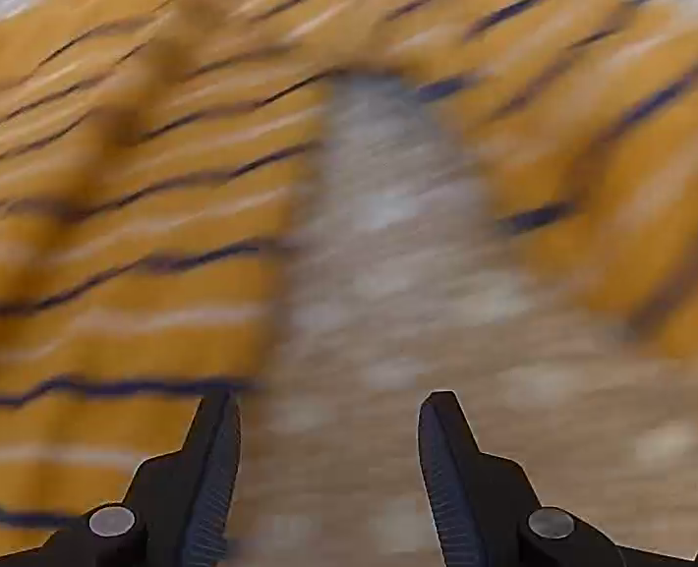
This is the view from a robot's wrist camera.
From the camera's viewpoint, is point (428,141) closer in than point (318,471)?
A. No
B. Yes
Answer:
A.
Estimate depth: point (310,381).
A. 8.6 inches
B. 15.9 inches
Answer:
A.
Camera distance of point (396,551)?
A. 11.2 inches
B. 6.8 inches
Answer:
B.
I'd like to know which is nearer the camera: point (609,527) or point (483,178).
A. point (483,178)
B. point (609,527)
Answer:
B.
